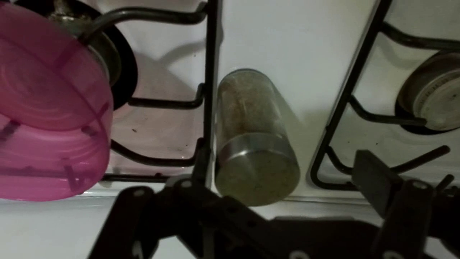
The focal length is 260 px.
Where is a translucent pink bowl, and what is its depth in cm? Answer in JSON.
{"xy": [56, 101], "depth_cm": 17.6}
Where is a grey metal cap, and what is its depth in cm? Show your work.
Location: (257, 172)
Opposite edges: (216, 169), (299, 169)
Apparent size = 299 - 216 = 83 px
Physical size ≈ 4.2 cm
Depth = focal length * physical size / apparent size = 260 * 4.2 / 83 = 13.2 cm
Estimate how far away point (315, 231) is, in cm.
9.0
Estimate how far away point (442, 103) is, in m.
0.231
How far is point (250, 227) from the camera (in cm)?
8.3
